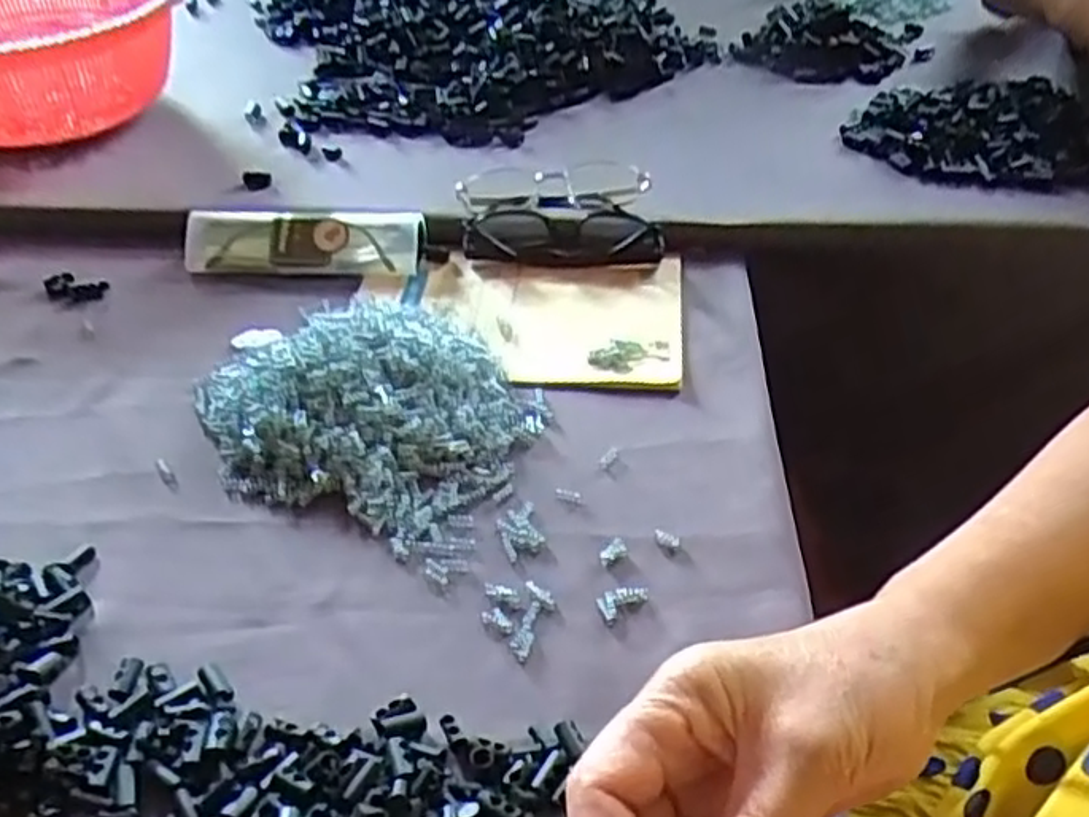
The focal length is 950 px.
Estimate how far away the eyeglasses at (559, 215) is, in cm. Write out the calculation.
Edges: (460, 241), (661, 230)
Real span: about 13.6 cm
Apparent span = sqrt((661 - 460)^2 + (241 - 230)^2) = 201 px
Depth = focal length * real span / apparent span = 950 * 13.6 / 201 = 64.3 cm
